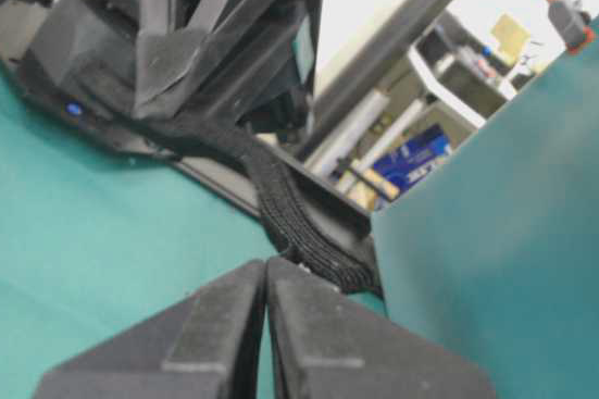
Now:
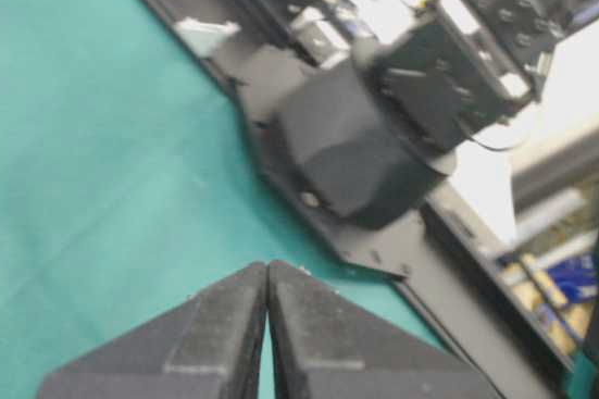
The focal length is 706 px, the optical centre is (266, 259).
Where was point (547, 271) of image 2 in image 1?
[373, 168]
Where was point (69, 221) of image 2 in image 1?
out of view
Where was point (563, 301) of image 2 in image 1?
[396, 192]
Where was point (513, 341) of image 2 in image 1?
[302, 197]
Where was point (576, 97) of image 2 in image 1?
[353, 6]
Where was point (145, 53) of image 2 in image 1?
out of view
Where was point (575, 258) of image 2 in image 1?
[395, 150]
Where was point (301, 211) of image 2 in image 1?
[67, 119]
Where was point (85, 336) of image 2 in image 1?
out of view
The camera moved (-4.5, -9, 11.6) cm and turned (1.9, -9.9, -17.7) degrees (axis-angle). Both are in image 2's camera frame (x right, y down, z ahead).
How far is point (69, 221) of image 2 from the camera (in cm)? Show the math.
In image 1: out of view, so can't triangulate
Estimated depth: about 34.1 cm
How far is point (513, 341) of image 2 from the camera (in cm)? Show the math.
In image 1: (302, 197)
Lens distortion: small
Without the rotation = (302, 197) rotated by (-1.9, 9.9, 17.7) degrees = (439, 252)
Parallax in y = 252 - 341 = -89 px
Pixels from centre = 252 - 259 = -7 px
Depth = (focal length * move down - pixels from centre * move ahead) / parallax = (706 * (-9) - (-7) * 11.6) / (-89) = (-6354 - (-81.2)) / (-89) = -6272.8 / (-89) = 70.5 cm
